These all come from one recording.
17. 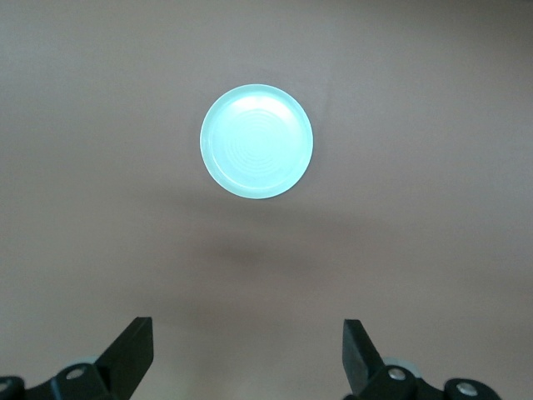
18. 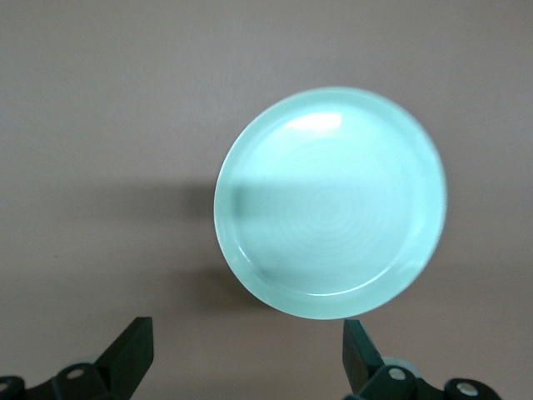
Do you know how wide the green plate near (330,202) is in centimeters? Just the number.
19.5
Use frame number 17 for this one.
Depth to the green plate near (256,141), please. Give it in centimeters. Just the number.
54.0
